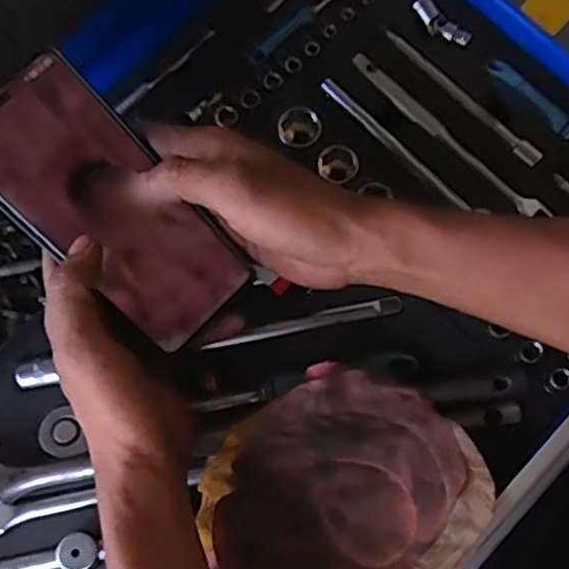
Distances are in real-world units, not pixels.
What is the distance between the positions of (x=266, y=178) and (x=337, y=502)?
192mm

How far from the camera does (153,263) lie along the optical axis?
0.403 meters

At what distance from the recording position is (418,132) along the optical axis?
1.601 ft

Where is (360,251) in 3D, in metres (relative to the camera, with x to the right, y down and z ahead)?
(0.043, -0.018, 0.374)

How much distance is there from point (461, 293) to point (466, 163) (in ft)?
0.454

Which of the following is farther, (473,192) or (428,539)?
(473,192)

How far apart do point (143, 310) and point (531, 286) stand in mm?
223

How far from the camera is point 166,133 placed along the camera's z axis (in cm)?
39.5

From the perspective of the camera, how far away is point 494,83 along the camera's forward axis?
49.3cm

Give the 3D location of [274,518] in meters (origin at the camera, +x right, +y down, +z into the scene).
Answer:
(-0.006, 0.143, 0.393)

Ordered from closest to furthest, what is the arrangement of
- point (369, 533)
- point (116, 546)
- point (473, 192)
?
point (116, 546), point (369, 533), point (473, 192)

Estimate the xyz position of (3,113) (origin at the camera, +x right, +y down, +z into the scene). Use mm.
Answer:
(-139, -84, 369)

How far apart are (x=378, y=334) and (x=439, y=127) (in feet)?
0.519

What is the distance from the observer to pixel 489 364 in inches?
16.98

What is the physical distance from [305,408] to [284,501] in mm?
58

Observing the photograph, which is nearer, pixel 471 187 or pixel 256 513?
pixel 256 513

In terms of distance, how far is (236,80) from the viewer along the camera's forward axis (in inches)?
19.49

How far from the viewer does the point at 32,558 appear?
0.413m

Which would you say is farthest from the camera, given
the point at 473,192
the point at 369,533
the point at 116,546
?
the point at 473,192

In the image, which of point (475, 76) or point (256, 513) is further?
point (475, 76)

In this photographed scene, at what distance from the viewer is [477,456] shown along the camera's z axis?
15.09 inches

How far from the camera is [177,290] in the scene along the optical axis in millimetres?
407

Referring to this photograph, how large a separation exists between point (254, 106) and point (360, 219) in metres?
0.166
